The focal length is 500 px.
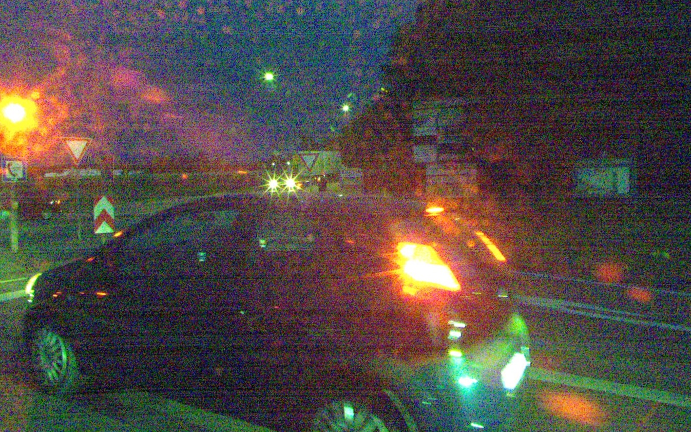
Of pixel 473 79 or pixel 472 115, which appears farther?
pixel 473 79

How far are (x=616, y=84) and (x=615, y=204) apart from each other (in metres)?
5.81

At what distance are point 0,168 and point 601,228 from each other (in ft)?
61.3

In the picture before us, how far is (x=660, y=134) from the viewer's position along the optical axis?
59.0ft

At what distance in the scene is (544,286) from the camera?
8.46 metres

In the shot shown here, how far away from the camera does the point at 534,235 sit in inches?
600

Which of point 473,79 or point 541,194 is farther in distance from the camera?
point 473,79

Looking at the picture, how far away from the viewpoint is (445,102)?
1014 inches

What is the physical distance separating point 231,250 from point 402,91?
84.6ft

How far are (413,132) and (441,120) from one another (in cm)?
275

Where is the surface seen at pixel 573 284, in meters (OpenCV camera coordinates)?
(3.66, 1.04, 8.66)

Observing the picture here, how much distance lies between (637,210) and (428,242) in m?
20.6

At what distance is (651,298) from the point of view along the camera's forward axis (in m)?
7.71

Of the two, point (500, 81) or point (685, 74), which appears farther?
point (500, 81)

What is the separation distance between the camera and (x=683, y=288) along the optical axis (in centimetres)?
830

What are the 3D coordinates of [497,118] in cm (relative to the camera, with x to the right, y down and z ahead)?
(670, -423, 2318)

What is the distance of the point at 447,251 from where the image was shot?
8.82 feet

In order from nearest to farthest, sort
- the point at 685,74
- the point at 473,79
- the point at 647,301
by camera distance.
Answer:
the point at 647,301 → the point at 685,74 → the point at 473,79

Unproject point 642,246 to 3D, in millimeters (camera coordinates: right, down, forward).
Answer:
(7012, 668, 12870)

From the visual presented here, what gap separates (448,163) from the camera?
2594cm

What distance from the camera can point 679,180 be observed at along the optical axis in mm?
35043

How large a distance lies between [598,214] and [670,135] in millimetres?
3496

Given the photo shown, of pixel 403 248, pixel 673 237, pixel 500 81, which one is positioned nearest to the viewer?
pixel 403 248
